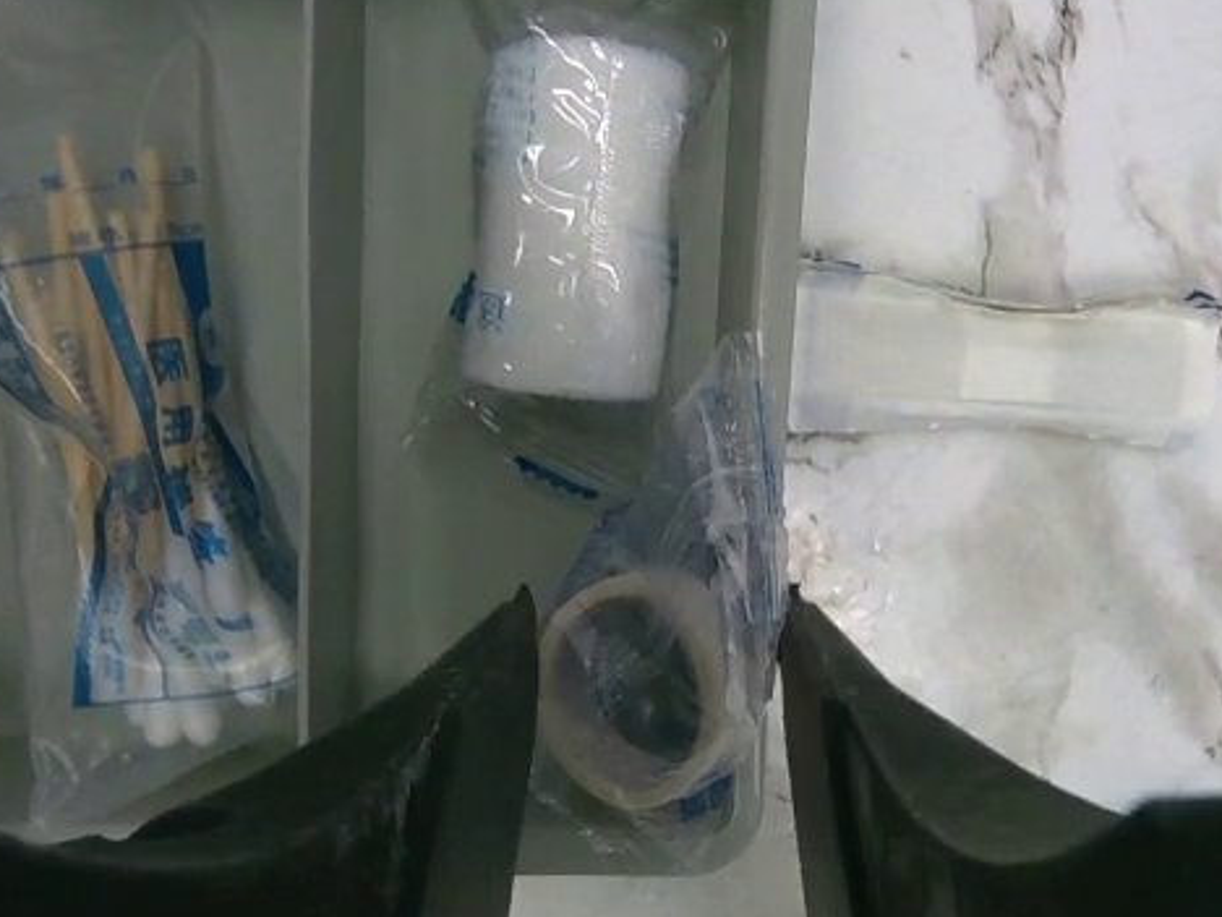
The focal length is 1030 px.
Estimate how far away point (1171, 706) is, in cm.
21.2
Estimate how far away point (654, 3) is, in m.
0.171
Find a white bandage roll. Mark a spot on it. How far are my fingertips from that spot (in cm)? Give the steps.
Where the fingertips would meet: pixel (656, 627), depth ≈ 14.9 cm
White bandage roll: pixel (583, 113), depth ≈ 14.9 cm
Ahead = object depth − fingertip depth = 14.9 − 14.9 = 0.0 cm
Right of the fingertips ≈ -1.1 cm
Down from the fingertips ≈ -7.5 cm
Straight-line distance = √(ahead² + right² + down²) = √(0.0² + (-1.1)² + (-7.5)²) = 7.6 cm
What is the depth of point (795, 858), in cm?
20.6
